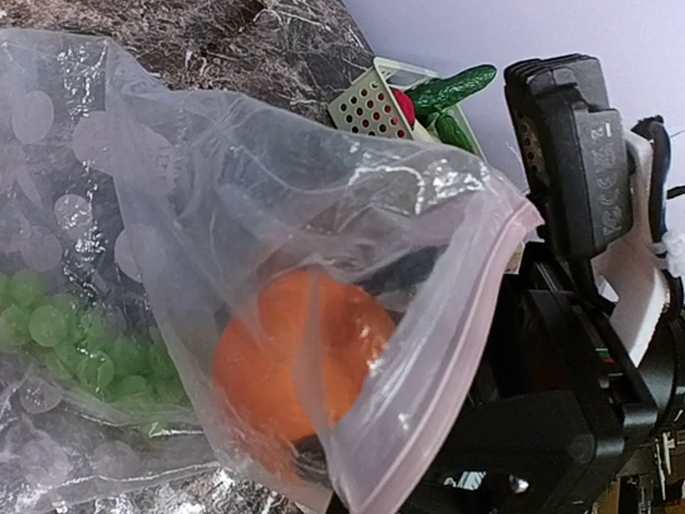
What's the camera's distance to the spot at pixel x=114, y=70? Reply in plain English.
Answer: The spot at pixel x=114, y=70 sits 27.3 cm from the camera.
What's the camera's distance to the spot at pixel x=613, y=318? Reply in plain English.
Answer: The spot at pixel x=613, y=318 sits 12.5 cm from the camera.
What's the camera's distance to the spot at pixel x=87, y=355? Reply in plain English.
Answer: The spot at pixel x=87, y=355 sits 20.5 cm from the camera.
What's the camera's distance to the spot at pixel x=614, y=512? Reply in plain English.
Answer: The spot at pixel x=614, y=512 sits 248.1 cm from the camera.
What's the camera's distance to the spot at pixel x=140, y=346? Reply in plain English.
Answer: The spot at pixel x=140, y=346 sits 23.1 cm from the camera.
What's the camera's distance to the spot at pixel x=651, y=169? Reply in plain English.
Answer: The spot at pixel x=651, y=169 sits 9.0 cm from the camera.
